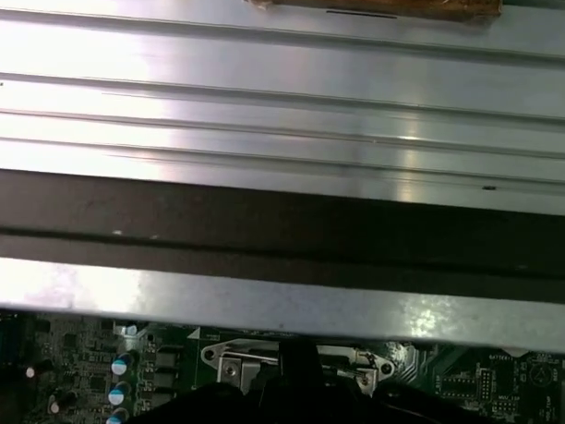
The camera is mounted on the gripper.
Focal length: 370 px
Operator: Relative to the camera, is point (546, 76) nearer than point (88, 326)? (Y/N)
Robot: N
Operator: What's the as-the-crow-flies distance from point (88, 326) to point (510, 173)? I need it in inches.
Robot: 10
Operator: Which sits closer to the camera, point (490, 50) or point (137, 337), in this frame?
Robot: point (137, 337)
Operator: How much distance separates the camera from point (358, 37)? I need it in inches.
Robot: 9
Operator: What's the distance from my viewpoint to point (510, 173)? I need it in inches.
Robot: 9
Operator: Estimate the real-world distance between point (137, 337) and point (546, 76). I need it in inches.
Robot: 11
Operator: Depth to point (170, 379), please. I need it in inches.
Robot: 7
